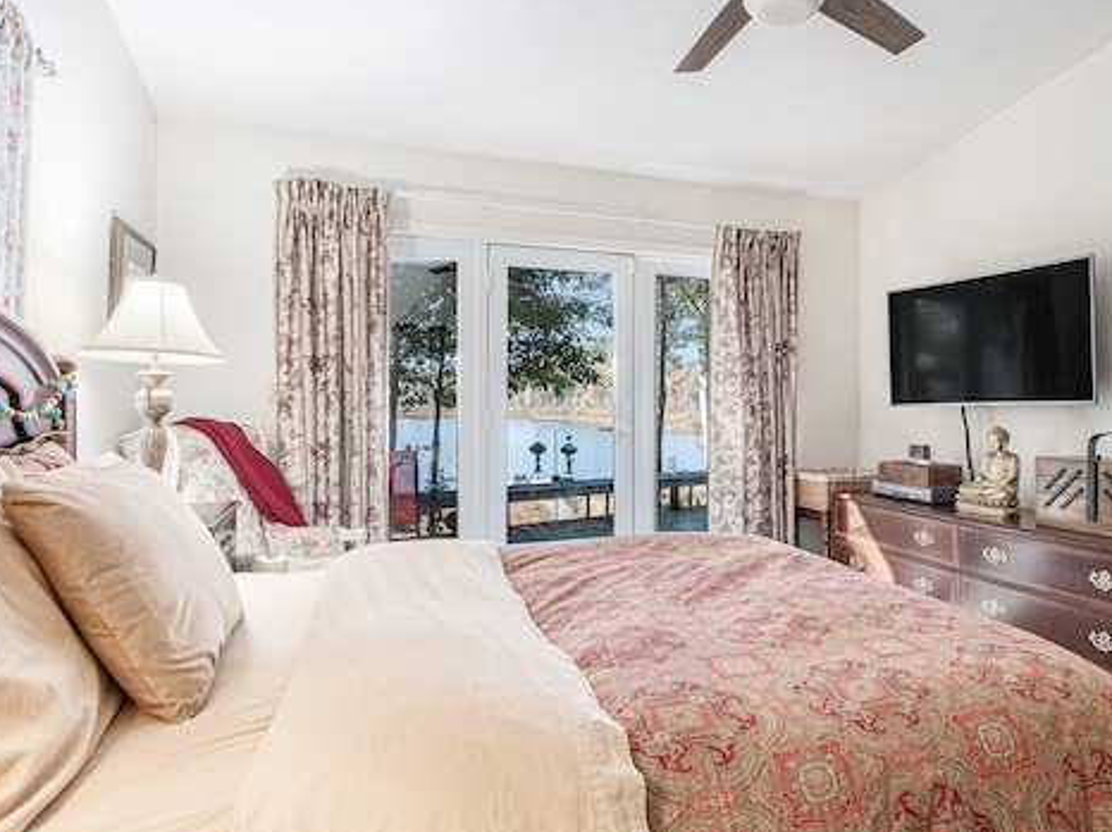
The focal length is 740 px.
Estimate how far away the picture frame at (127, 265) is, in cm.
279.3
